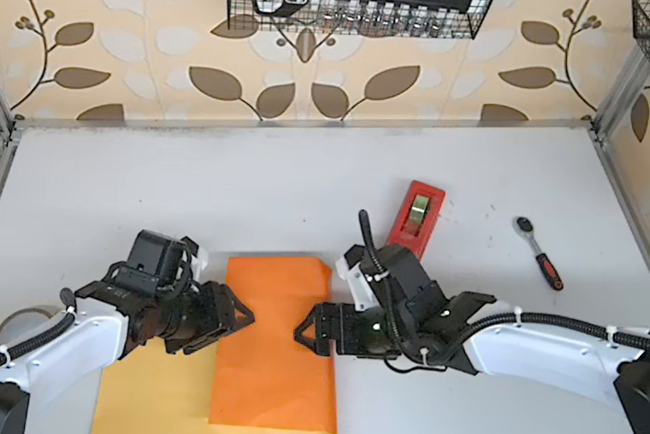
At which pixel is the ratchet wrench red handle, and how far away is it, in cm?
(522, 224), 106.3 cm
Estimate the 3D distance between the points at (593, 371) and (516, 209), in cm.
62.5
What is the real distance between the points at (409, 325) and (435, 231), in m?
0.404
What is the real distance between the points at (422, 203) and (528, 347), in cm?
45.5
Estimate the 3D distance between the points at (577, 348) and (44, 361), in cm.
44.8
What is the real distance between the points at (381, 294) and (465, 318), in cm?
10.5
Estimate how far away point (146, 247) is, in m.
0.717
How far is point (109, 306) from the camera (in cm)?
64.1
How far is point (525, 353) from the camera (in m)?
0.573
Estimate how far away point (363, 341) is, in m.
0.790
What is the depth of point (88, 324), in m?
0.599
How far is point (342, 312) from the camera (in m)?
0.796
